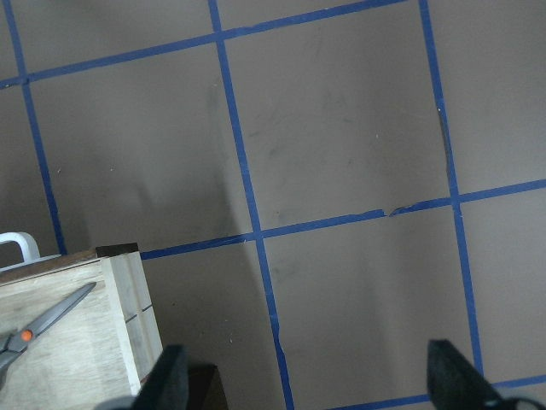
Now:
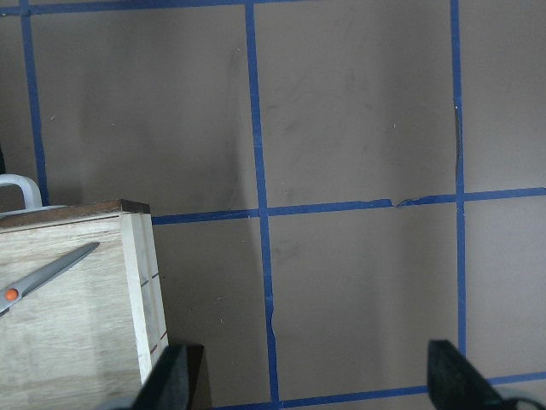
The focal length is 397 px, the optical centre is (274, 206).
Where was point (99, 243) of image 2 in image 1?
[95, 283]
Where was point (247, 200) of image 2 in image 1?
[241, 225]
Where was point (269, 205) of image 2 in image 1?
[262, 228]
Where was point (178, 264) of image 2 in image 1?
[184, 291]
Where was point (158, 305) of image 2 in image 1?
[152, 336]
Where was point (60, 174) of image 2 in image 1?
[72, 219]
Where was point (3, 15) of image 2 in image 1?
[7, 86]
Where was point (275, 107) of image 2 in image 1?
[257, 133]
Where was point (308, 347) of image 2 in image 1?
[316, 361]
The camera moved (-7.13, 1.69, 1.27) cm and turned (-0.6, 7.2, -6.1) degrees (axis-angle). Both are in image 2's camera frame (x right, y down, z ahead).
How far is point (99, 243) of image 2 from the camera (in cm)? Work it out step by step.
Same point in image 1: (95, 283)
Lens distortion: small
Without the rotation = (95, 283) rotated by (0.6, -7.2, 6.1) degrees = (24, 260)
Disparity in x = 24 − 99 = -75 px
Pixels from centre = 24 − 274 = -250 px
Depth = (focal length × move right − pixels from centre × move ahead) / disparity = (397 × (-7.13) − (-250) × 1.27) / (-75) = (-2830.61 − (-317.5)) / (-75) = -2513.11 / (-75) = 33.5 cm
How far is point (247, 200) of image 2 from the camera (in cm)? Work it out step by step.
Same point in image 1: (241, 225)
Lens distortion: small
Without the rotation = (241, 225) rotated by (0.6, -7.2, 6.1) degrees = (188, 215)
Disparity in x = 188 − 247 = -59 px
Pixels from centre = 188 − 274 = -86 px
Depth = (focal length × move right − pixels from centre × move ahead) / disparity = (397 × (-7.13) − (-86) × 1.27) / (-59) = (-2830.61 − (-109.22)) / (-59) = -2721.39 / (-59) = 46.1 cm
